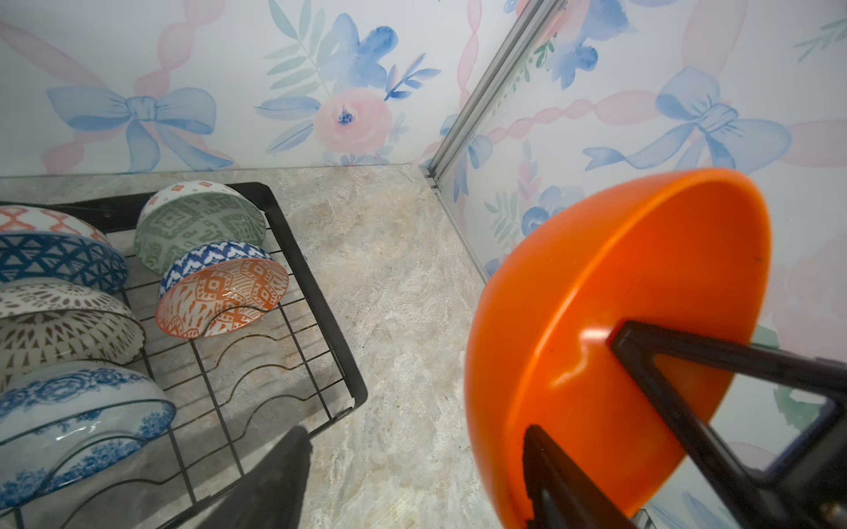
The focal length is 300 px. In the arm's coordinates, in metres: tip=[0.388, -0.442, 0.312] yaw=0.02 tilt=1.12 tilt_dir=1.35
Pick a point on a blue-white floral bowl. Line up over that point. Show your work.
Blue-white floral bowl: at (77, 412)
Where the gripper would land: (414, 443)
Error right in the picture ≈ -0.145 m
Error up in the picture ≈ 0.026 m
Picture right, in the arm's axes = (cos(yaw), sin(yaw)) = (cos(0.02), sin(0.02)) = (1.000, 0.020)
Picture up, in the arm's axes = (-sin(yaw), cos(yaw)) = (-0.020, 1.000)
Move = error right · picture right + error up · picture up = -0.145 · (1.000, 0.020) + 0.026 · (-0.020, 1.000) = (-0.146, 0.023) m
New position = tip + move = (0.388, -0.442) + (-0.146, 0.023) = (0.242, -0.419) m
Length of the move = √((-0.146)² + 0.023²) = 0.148 m
Lined up already (within 0.02 m)? 0.148 ≥ 0.02, so no
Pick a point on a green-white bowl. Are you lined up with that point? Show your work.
Green-white bowl: at (196, 224)
Where the gripper would land: (414, 443)
Error right in the picture ≈ -0.159 m
Error up in the picture ≈ 0.231 m
Picture right, in the arm's axes = (cos(yaw), sin(yaw)) = (cos(0.02), sin(0.02)) = (1.000, 0.020)
Picture up, in the arm's axes = (-sin(yaw), cos(yaw)) = (-0.020, 1.000)
Move = error right · picture right + error up · picture up = -0.159 · (1.000, 0.020) + 0.231 · (-0.020, 1.000) = (-0.164, 0.228) m
New position = tip + move = (0.388, -0.442) + (-0.164, 0.228) = (0.224, -0.214) m
Length of the move = √((-0.164)² + 0.228²) = 0.281 m
Lined up (within 0.02 m)? 0.281 ≥ 0.02, so no
